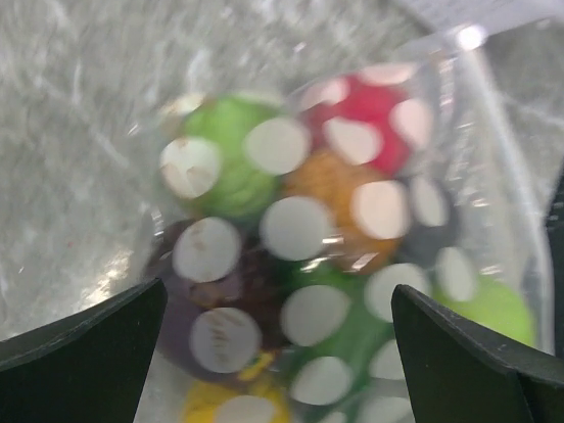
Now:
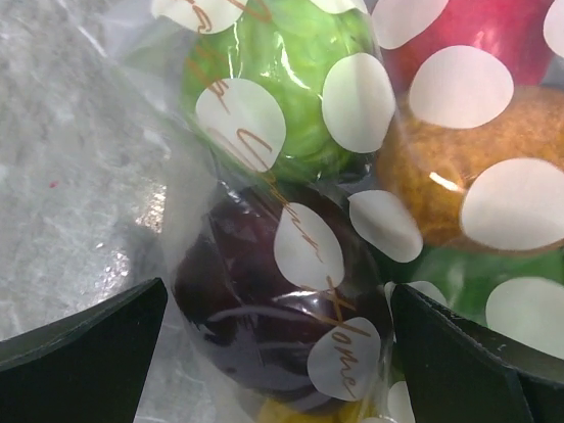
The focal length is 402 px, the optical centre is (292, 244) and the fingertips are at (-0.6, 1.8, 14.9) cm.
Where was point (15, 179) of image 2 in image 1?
[42, 240]
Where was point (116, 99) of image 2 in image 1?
[120, 183]
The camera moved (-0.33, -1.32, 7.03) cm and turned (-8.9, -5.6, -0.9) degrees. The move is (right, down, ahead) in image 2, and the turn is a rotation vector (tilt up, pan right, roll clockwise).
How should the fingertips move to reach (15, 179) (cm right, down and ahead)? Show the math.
Match in image 1: (42, 240)
Lens distortion: small
With the camera's turn undone = (42, 240) rotated by (8.9, 5.6, 0.9) degrees = (91, 175)
Parallax in x = 91 − 15 = 76 px
Pixels from centre = 91 − 292 = -201 px
Depth = (focal length × move right − pixels from centre × move ahead) ÷ parallax = (402 × (-0.33) − (-201) × 7.03) ÷ 76 = (-132.66 − (-1413.03)) ÷ 76 = 1280.37 ÷ 76 = 16.8 cm
Right of the camera ≈ -11.8 cm
Down from the camera ≈ -2.8 cm
From the fingertips = (right, down, depth) − fingertips = (-11.8, -2.8, 16.8) − (-0.6, 1.8, 14.9) = (-11.2, -4.6, 1.9) cm
Between the fingers? no
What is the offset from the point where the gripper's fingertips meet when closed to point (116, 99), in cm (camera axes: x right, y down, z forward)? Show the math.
Match in image 1: (120, 183)
Lens distortion: small
With the camera's turn undone = (120, 183) rotated by (8.9, 5.6, 0.9) degrees = (161, 118)
Parallax in x = 161 − 116 = 45 px
Pixels from centre = 161 − 292 = -131 px
Depth = (focal length × move right − pixels from centre × move ahead) ÷ parallax = (402 × (-0.33) − (-131) × 7.03) ÷ 45 = (-132.66 − (-920.93)) ÷ 45 = 788.27 ÷ 45 = 17.5 cm
Right of the camera ≈ -7.8 cm
Down from the camera ≈ -6.4 cm
From the fingertips = (right, down, depth) − fingertips = (-7.8, -6.4, 17.5) − (-0.6, 1.8, 14.9) = (-7.2, -8.2, 2.6) cm
Between the fingers? no
